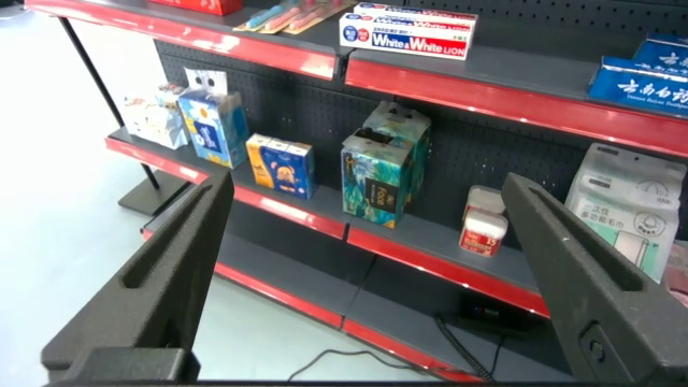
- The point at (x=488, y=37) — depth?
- 24 inches
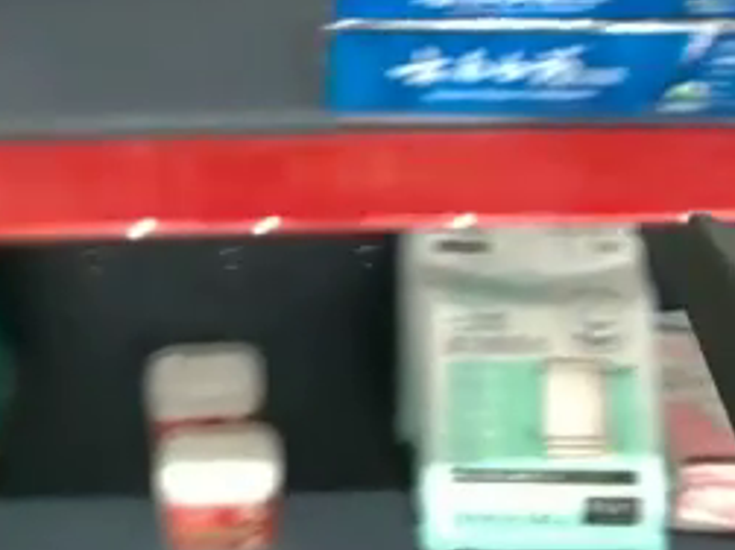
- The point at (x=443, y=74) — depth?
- 15 inches
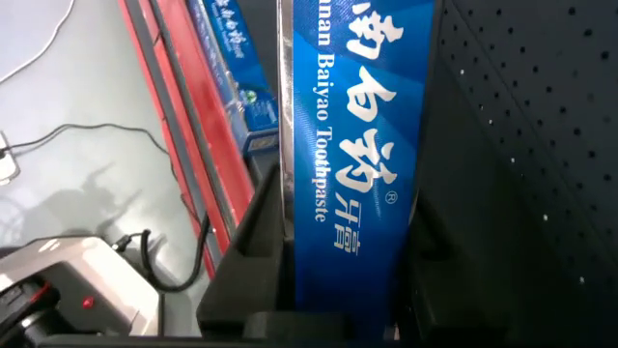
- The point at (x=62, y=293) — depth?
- 32 inches
